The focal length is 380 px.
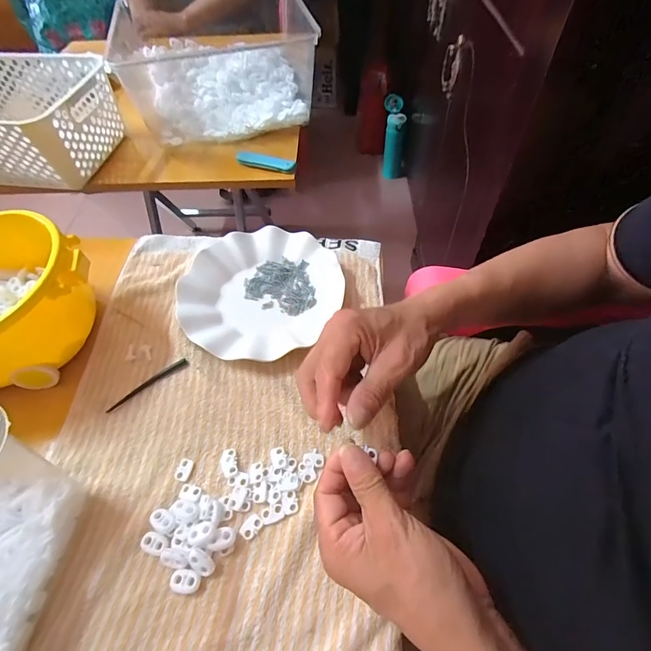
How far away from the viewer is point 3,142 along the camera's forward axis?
59.1 cm

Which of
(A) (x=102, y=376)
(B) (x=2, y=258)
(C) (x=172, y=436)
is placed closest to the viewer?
(C) (x=172, y=436)

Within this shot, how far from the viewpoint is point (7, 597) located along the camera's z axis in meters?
0.255

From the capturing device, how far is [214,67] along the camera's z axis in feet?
2.265

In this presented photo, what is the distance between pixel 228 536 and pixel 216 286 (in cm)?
26.6

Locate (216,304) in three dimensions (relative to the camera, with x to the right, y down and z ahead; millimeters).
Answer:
(-124, -24, 429)

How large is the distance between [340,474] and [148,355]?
0.252 meters

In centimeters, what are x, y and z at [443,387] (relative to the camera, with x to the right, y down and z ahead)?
(13.1, 6.9, 41.6)

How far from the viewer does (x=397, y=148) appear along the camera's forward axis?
1270mm

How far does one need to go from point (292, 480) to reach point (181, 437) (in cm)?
11.4

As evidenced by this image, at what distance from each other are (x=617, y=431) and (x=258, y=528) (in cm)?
26.5

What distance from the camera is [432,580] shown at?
0.212 m

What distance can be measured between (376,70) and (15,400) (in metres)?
1.468

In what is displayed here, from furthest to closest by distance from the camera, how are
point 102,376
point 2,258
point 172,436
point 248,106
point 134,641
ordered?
point 248,106 > point 2,258 > point 102,376 > point 172,436 > point 134,641

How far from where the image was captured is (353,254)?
1.541ft

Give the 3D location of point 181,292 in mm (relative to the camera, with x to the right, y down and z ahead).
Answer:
(-160, -37, 419)

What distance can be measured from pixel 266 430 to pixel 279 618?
0.141m

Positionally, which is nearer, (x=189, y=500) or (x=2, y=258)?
(x=189, y=500)

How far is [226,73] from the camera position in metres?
0.690

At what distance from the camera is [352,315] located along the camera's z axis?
279 millimetres

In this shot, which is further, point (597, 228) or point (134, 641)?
point (597, 228)

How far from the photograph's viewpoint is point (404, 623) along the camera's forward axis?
210 millimetres

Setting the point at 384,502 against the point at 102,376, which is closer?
the point at 384,502
